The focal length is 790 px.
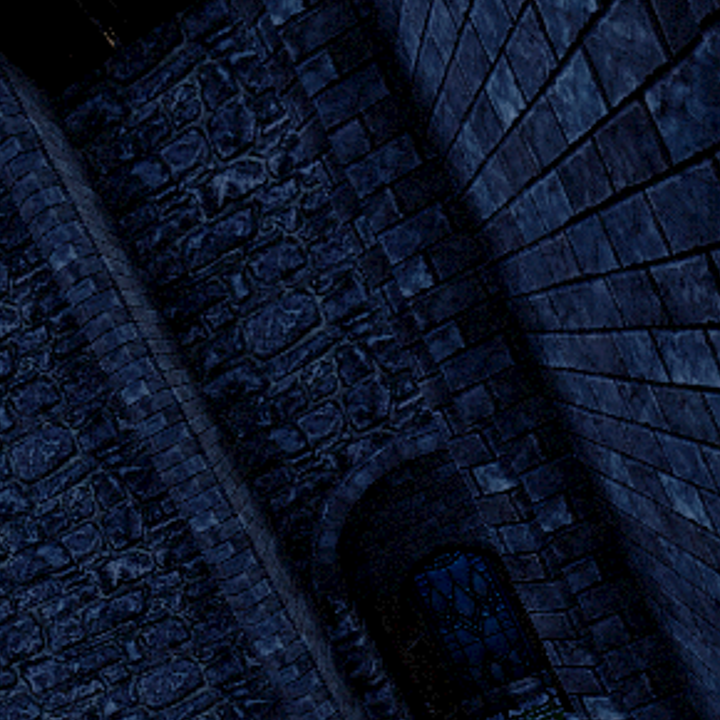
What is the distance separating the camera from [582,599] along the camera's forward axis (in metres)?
4.49

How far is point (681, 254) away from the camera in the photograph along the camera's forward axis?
215cm

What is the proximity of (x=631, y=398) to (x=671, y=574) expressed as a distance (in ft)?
3.44

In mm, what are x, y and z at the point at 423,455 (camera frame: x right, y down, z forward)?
(718, 1185, 9725)

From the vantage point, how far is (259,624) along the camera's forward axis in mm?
7967

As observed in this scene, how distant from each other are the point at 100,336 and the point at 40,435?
2.65 metres

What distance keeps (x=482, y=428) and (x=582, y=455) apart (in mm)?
518

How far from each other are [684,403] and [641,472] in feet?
2.81

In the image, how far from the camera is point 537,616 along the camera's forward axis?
4645mm

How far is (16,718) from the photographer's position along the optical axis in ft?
32.1

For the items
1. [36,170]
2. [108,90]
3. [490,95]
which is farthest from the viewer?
[108,90]

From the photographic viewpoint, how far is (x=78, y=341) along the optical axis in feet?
31.8

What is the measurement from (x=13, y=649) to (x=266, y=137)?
7303mm

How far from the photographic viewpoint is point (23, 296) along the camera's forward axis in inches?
382

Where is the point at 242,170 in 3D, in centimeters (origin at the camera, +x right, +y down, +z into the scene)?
(-143, -213, 969)

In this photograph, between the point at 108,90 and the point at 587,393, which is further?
the point at 108,90

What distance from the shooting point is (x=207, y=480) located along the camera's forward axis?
26.4 ft

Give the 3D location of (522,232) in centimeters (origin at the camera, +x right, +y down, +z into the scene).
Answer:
(61, -47, 347)

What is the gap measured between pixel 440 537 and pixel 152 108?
6.32 meters

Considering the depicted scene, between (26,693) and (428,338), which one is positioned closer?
(428,338)

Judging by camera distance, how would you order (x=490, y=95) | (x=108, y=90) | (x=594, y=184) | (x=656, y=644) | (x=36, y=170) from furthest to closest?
(x=108, y=90)
(x=36, y=170)
(x=656, y=644)
(x=490, y=95)
(x=594, y=184)

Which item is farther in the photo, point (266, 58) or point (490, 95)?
point (266, 58)

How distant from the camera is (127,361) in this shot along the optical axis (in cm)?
788
